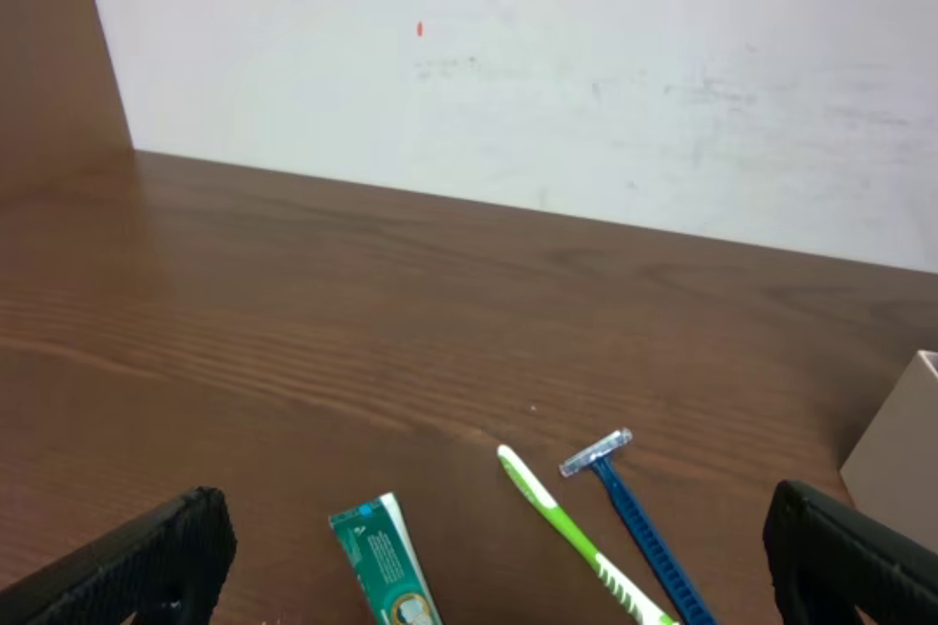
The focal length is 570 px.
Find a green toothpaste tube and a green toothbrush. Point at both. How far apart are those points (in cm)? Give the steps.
Green toothpaste tube: pixel (370, 530), depth ≈ 26.4 cm
Green toothbrush: pixel (629, 596), depth ≈ 24.6 cm
Difference across the image ≈ 11.9 cm
Depth difference = 26.4 - 24.6 = 1.8 cm
Straight-line distance = √(difference across the image² + depth difference²) = √(11.9² + 1.8²) = 12.0 cm
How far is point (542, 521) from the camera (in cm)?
28.7
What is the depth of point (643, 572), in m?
0.27
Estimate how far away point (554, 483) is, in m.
0.31
